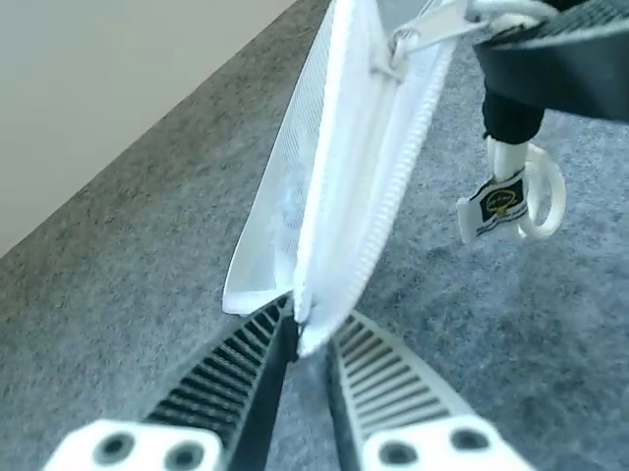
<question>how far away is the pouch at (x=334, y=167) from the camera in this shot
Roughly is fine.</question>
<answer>around 10 centimetres</answer>
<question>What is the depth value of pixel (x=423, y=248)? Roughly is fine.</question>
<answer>around 24 centimetres</answer>
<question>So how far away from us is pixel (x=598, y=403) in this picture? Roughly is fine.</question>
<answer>around 18 centimetres</answer>
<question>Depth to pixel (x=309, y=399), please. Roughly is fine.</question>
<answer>around 22 centimetres</answer>
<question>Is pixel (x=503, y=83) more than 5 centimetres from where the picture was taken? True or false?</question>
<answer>true</answer>
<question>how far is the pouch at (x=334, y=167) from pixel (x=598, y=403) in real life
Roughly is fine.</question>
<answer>around 16 centimetres</answer>
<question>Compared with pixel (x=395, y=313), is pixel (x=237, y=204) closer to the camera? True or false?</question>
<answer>false</answer>
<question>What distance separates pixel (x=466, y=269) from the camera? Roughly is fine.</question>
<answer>around 23 centimetres</answer>
